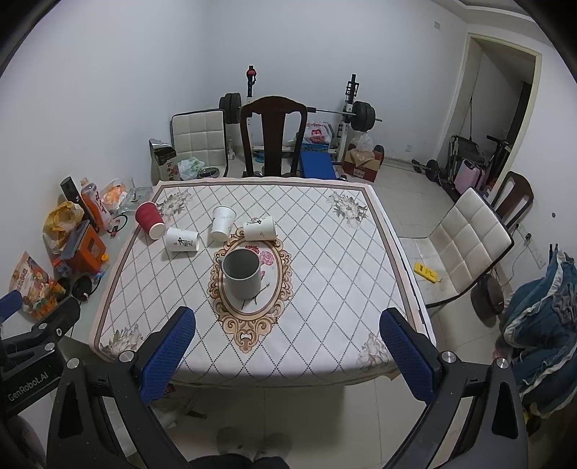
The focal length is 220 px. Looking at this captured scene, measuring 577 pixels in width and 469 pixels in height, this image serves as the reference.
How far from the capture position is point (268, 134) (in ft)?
4.19

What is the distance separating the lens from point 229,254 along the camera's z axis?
0.48 m

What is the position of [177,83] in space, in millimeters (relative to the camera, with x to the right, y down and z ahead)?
(-803, -1181, 1165)

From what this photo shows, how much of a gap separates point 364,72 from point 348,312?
7.871 ft

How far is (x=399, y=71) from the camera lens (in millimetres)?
1640

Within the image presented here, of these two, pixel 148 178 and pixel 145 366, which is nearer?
pixel 145 366

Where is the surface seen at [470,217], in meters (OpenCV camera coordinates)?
(0.914, -0.134, 0.816)

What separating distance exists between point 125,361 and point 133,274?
607 mm

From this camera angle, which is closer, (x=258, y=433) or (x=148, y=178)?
(x=258, y=433)

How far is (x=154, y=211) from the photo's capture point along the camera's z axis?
618 millimetres

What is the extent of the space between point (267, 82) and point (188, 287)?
2.15m

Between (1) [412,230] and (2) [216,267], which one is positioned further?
(1) [412,230]

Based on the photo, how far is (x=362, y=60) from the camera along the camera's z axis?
159.4cm

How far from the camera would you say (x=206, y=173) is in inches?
54.48

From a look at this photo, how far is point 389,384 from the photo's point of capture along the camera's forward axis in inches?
37.59

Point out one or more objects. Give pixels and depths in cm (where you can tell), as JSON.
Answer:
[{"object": "grey mug", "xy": [242, 272]}, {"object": "white chair", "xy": [465, 245], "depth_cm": 84.5}, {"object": "red paper cup", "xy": [150, 220], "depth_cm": 59.1}, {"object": "table", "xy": [325, 289], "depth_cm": 55.3}]

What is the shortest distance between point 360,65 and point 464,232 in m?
1.96

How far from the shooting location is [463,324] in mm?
1172
